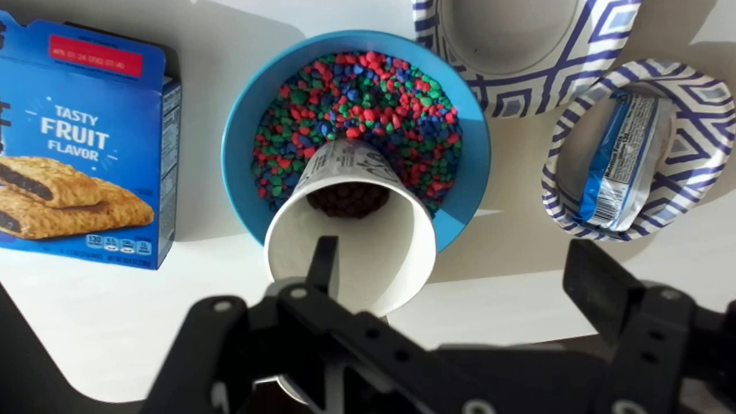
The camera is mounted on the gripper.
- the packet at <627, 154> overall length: 107 mm
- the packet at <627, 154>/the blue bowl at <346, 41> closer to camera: The blue bowl
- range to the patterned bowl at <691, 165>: 345 mm
